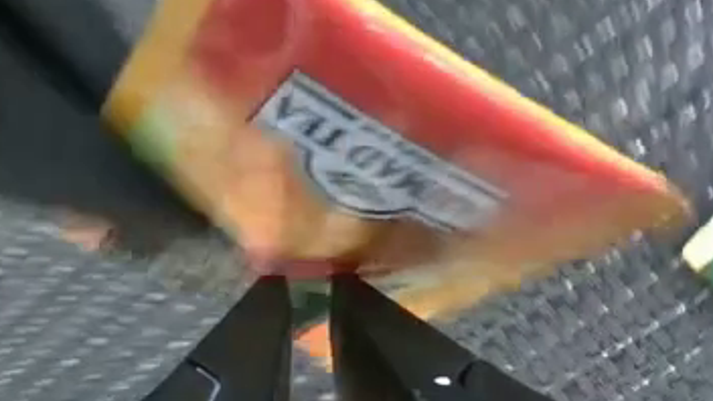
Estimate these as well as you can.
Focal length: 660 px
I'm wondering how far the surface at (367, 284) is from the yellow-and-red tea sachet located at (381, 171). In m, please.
0.024 metres.
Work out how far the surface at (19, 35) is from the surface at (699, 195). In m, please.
0.119 metres.
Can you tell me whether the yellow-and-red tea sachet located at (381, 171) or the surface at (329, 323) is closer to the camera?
The yellow-and-red tea sachet located at (381, 171).
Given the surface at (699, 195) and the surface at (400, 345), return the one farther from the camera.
The surface at (699, 195).
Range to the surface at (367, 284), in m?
0.104 metres.
